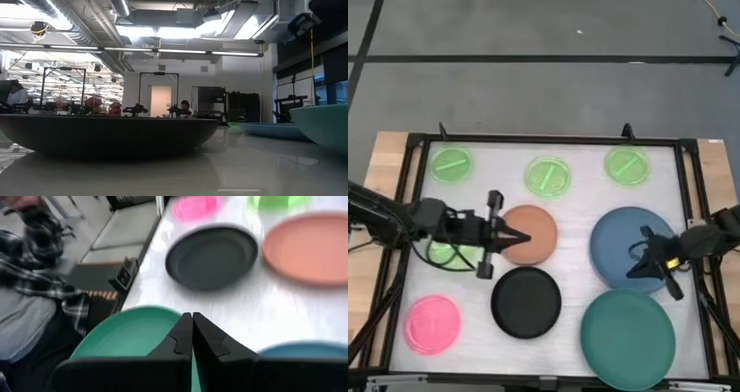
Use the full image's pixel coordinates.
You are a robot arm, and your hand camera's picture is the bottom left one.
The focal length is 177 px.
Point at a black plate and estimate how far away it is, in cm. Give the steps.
Position in the image: (211, 250)
Opposite edges: (172, 277), (252, 237)
Apparent span = √((252 - 172)² + (277 - 237)²) = 89 px
Real span ≈ 19.5 cm
Depth = focal length × real span / apparent span = 177 × 19.5 / 89 = 38.8 cm
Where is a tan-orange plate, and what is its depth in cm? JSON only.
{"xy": [310, 247], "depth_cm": 33.8}
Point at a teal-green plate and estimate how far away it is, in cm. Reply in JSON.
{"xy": [127, 334], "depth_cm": 34.6}
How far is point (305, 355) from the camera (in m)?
0.226
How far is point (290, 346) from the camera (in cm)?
23.5
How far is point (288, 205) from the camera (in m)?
0.434
